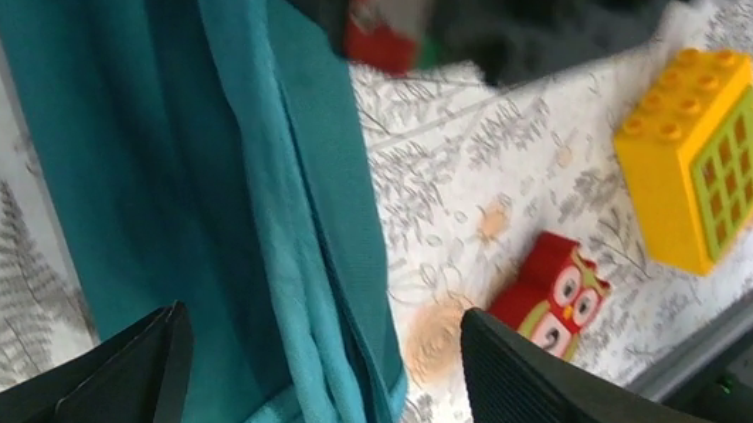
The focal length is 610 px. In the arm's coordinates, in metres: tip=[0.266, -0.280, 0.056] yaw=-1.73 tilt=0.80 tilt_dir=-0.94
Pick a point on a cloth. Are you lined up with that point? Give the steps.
Cloth: at (213, 217)
Where the gripper would land if lowered straight down: (259, 275)
Offset right in the picture ≈ -0.007 m
Offset up in the picture ≈ 0.015 m
Picture right, in the arm's axes = (cos(yaw), sin(yaw)) = (cos(-1.73), sin(-1.73)) = (-0.159, -0.987)
Picture up, in the arm's axes = (-sin(yaw), cos(yaw)) = (0.987, -0.159)
Move = offset right × picture right + offset up × picture up = -0.007 × (-0.159, -0.987) + 0.015 × (0.987, -0.159) = (0.016, 0.005) m
New position = tip + move = (0.266, -0.280) + (0.016, 0.005) = (0.282, -0.275) m
Length of the move = √(0.016² + 0.005²) = 0.017 m
Lined up (within 0.02 m)? 0.017 < 0.02, so yes
